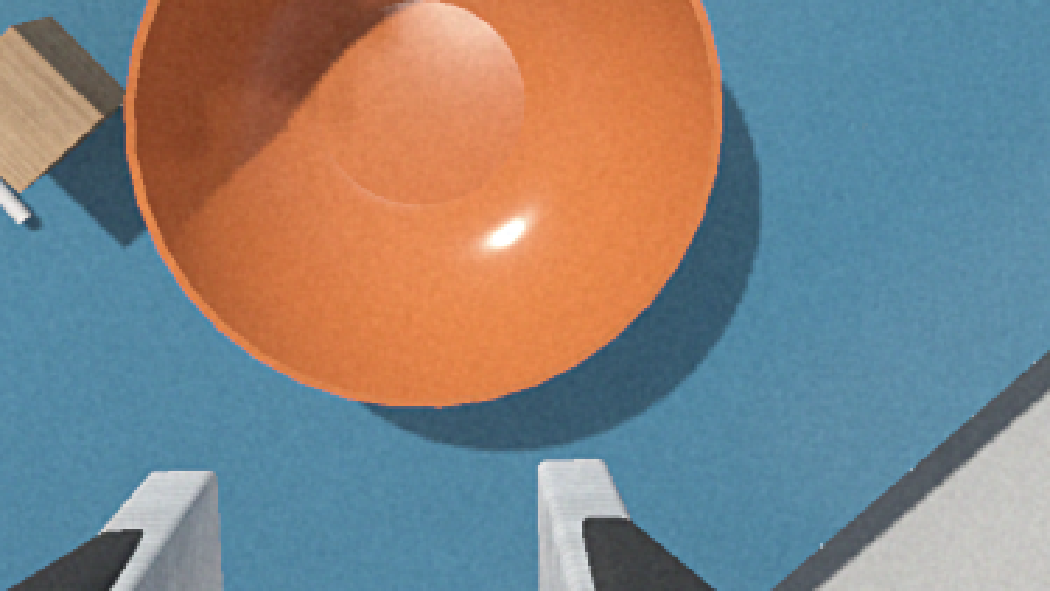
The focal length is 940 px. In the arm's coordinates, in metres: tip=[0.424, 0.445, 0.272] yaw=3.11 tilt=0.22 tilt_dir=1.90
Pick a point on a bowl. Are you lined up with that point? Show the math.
Bowl: at (424, 113)
Spot straight below the gripper: (373, 126)
Offset right in the picture ≈ 0.019 m
Offset up in the picture ≈ 0.005 m
Picture right, in the arm's axes = (cos(yaw), sin(yaw)) = (cos(3.11), sin(3.11)) = (-1.000, 0.032)
Picture up, in the arm's axes = (-sin(yaw), cos(yaw)) = (-0.032, -1.000)
Move = offset right × picture right + offset up × picture up = 0.019 × (-1.000, 0.032) + 0.005 × (-0.032, -1.000) = (-0.019, -0.004) m
New position = tip + move = (0.424, 0.445) + (-0.019, -0.004) = (0.405, 0.441) m
Distance to move = √((-0.019)² + (-0.004)²) = 0.019 m
Lined up (within 0.02 m)? 0.019 < 0.02, so yes
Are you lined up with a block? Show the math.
Block: at (29, 102)
Spot straight below the gripper: (373, 126)
Offset right in the picture ≈ -0.112 m
Offset up in the picture ≈ 0.020 m
Picture right, in the arm's axes = (cos(yaw), sin(yaw)) = (cos(3.11), sin(3.11)) = (-1.000, 0.032)
Picture up, in the arm's axes = (-sin(yaw), cos(yaw)) = (-0.032, -1.000)
Move = offset right × picture right + offset up × picture up = -0.112 × (-1.000, 0.032) + 0.020 × (-0.032, -1.000) = (0.111, -0.024) m
New position = tip + move = (0.424, 0.445) + (0.111, -0.024) = (0.535, 0.421) m
Distance to move = √(0.111² + (-0.024)²) = 0.114 m
Lined up (within 0.02 m)? 0.114 ≥ 0.02, so no
